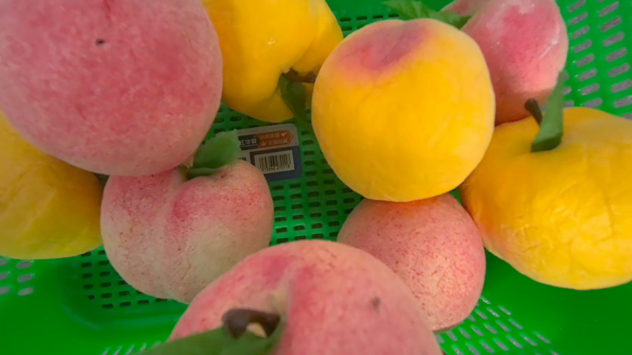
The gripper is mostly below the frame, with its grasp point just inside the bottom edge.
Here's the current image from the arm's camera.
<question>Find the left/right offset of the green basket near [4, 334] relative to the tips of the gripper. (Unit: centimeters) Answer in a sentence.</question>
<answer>Taken left-right from the claw, the green basket near [4, 334] is located 15.1 centimeters to the left.</answer>
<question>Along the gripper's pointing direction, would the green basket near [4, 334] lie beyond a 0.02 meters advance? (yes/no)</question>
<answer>yes</answer>
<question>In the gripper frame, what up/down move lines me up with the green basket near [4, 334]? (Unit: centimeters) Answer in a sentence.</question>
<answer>The up/down move of the end effector in its own frame that lines it up with the green basket near [4, 334] is 4.0 centimeters down.</answer>
